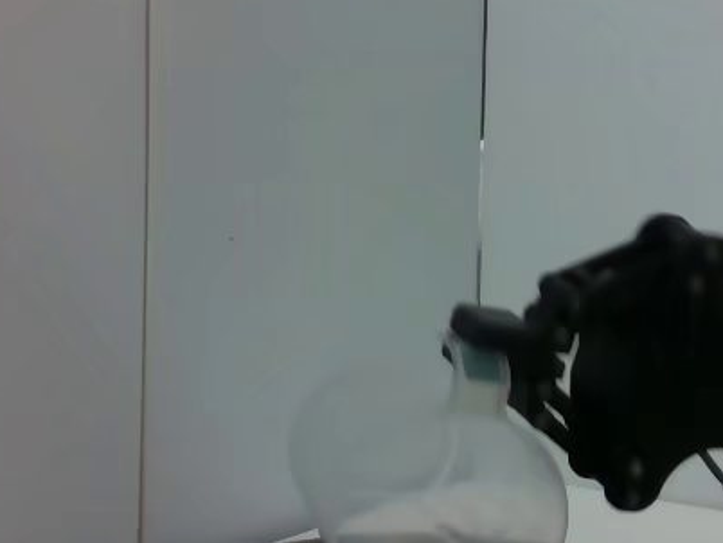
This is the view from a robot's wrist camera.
How much distance separates the camera from point <599, 115>?
(A) 49 centimeters
(B) 91 centimeters
B

Point <24, 286> — depth?
(A) 159 centimeters
(B) 57 centimeters
(C) 96 centimeters
B

depth from camera for point <62, 432>
(A) 18 centimeters
(B) 40 centimeters
(C) 60 centimeters
(D) 26 centimeters
C

i need the depth for point <394, 355>
(A) 87 centimeters
(B) 186 centimeters
A

What is the direct line distance between point <394, 355> and point <62, 432>?
(A) 33 centimeters
(B) 71 centimeters
A

How far off is point <250, 364> from whoever took this picture?
(A) 48 centimeters
(B) 21 centimeters
(C) 32 centimeters
(D) 73 centimeters
D

Range to point <400, 355>?
(A) 87 centimeters
(B) 166 centimeters
A

